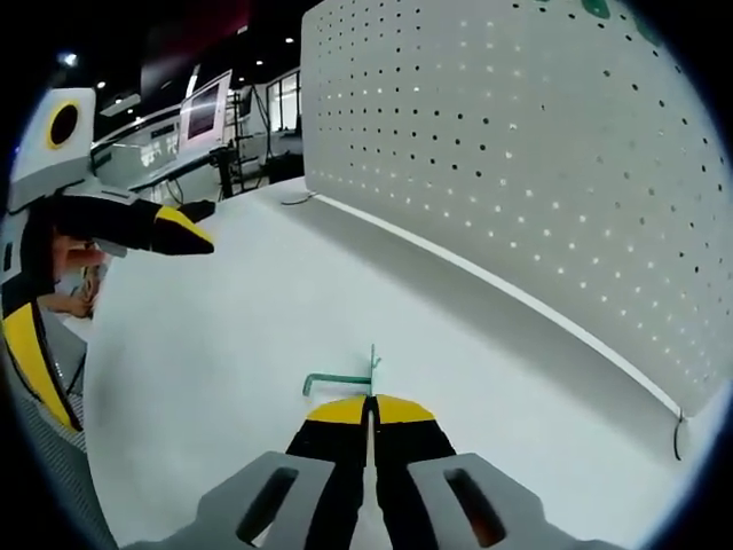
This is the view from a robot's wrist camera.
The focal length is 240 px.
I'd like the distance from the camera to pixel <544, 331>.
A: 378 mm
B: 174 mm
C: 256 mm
B
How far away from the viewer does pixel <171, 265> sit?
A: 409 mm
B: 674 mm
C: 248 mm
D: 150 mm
C
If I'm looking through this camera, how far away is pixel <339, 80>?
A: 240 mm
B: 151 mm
A
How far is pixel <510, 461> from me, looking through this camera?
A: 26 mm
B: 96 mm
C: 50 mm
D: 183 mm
B
